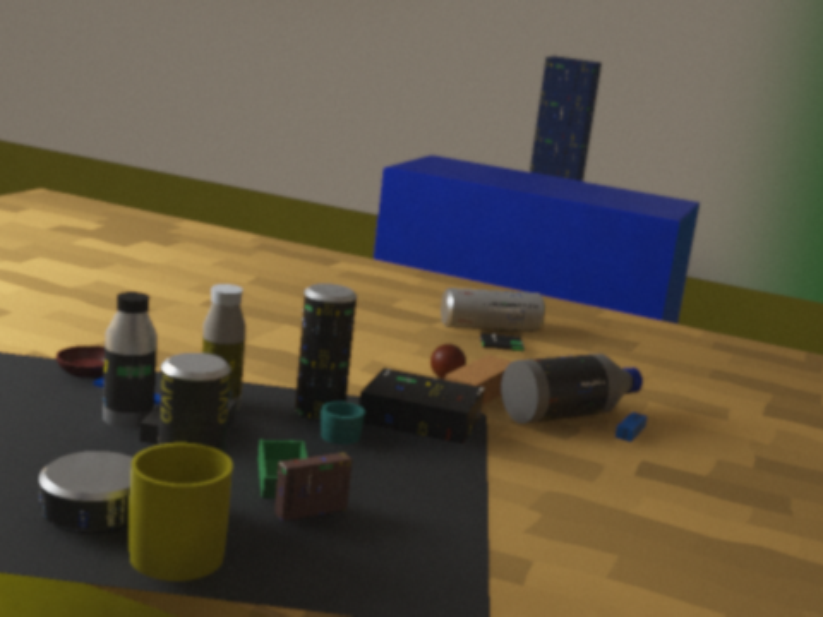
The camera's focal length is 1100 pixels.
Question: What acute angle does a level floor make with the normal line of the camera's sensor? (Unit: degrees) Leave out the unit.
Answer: 17

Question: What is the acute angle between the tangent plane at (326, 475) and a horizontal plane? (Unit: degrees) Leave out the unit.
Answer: 90

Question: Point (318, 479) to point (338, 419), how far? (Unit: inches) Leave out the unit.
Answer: 6

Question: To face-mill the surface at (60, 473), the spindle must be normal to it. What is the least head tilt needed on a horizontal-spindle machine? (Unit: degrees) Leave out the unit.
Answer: 90

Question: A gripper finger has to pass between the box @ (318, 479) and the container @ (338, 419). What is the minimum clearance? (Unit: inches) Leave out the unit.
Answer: 5

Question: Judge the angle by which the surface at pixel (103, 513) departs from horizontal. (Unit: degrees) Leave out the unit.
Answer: 90

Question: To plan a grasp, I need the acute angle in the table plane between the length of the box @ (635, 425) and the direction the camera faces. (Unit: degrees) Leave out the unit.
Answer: 27

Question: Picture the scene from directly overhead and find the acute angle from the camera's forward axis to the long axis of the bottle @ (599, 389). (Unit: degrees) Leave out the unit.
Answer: 59

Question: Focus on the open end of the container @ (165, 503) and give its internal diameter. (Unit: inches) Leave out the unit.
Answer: 3

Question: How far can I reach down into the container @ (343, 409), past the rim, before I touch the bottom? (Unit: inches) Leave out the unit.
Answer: 1

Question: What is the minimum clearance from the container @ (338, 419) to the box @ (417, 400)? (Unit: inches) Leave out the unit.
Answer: 1

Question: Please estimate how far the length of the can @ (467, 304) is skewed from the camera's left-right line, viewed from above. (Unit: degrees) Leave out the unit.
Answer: 10

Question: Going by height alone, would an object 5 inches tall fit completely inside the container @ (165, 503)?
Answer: No.

